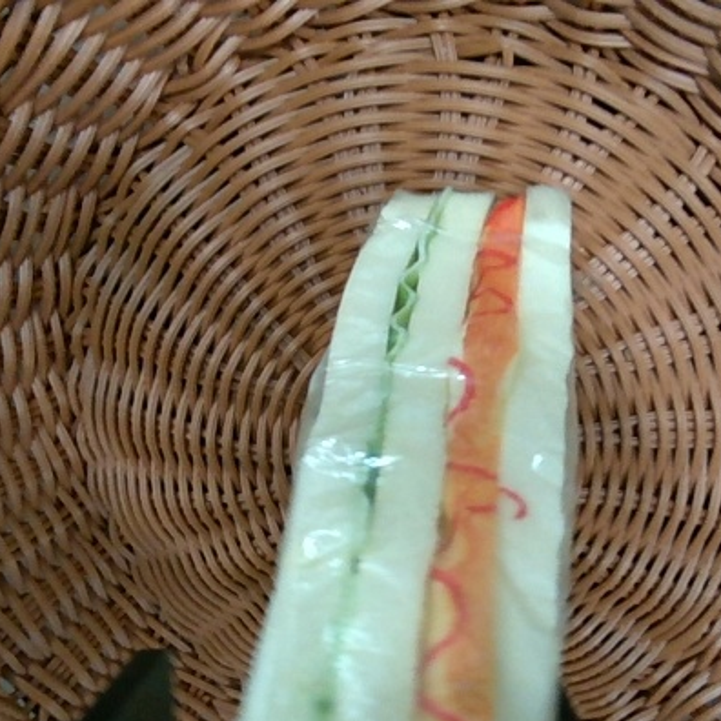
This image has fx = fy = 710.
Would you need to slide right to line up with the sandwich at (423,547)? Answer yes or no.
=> Yes
